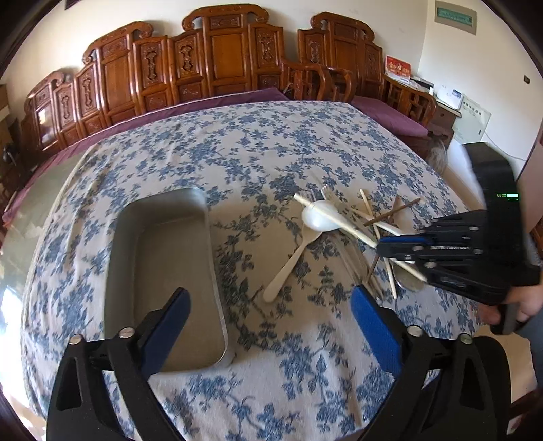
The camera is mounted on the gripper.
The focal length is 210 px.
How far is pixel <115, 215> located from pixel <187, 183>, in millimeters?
147
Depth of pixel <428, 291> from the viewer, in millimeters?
220
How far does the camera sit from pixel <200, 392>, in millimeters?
151
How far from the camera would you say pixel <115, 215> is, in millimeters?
291
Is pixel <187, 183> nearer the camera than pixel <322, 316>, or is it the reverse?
pixel <322, 316>
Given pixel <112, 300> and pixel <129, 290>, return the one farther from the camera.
pixel <129, 290>
